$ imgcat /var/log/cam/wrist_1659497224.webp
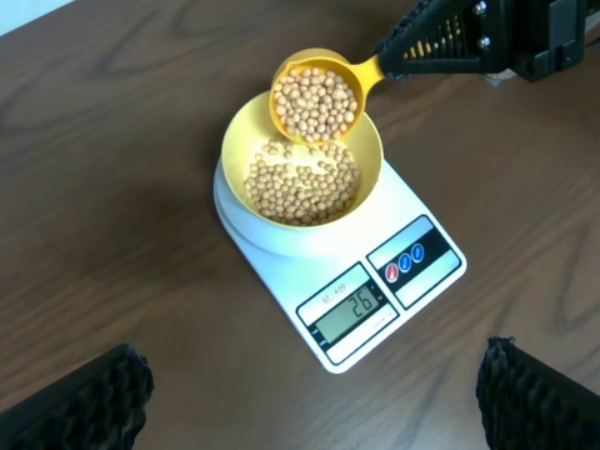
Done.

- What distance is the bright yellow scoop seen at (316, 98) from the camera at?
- 28.3 cm
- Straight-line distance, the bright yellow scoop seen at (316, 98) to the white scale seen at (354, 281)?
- 14.8 cm
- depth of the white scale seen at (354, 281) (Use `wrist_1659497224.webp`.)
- 33.3 cm
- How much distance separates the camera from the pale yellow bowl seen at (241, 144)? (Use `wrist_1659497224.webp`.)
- 32.3 cm
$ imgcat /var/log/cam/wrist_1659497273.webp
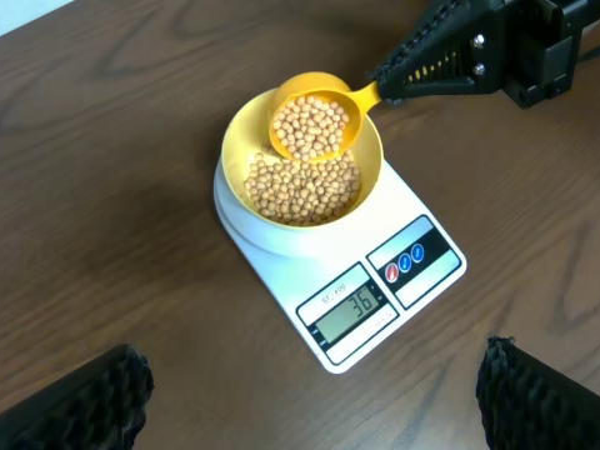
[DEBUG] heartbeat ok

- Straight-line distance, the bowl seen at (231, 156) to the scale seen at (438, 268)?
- 19.5 cm
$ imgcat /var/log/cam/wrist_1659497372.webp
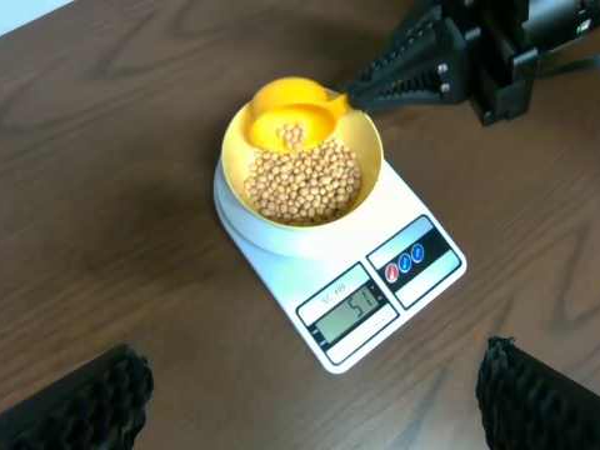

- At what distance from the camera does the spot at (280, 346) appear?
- 33.4 cm
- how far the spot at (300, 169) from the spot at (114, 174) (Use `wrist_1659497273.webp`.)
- 18.1 cm
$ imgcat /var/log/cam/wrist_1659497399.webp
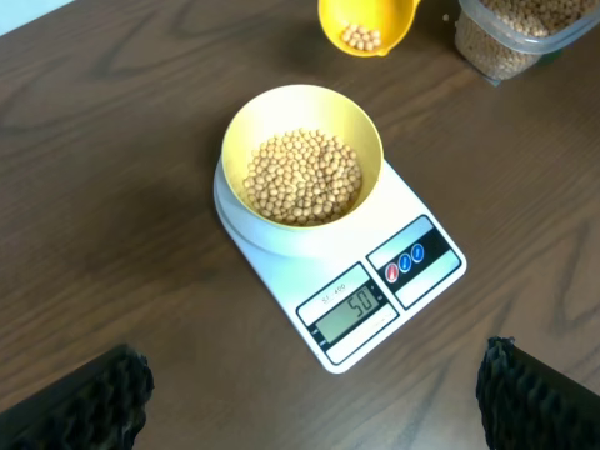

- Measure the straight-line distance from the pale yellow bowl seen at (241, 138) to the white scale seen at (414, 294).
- 19.1 cm
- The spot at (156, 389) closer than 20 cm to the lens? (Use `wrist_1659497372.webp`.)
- no
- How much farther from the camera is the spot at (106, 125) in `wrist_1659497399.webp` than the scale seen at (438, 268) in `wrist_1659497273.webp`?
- 5.7 cm
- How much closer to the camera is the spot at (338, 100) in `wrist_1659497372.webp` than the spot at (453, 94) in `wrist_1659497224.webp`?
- 14.8 cm
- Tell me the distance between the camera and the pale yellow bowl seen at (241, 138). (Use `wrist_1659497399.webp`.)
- 32.3 cm
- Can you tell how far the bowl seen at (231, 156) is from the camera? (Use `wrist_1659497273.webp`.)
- 31.0 cm
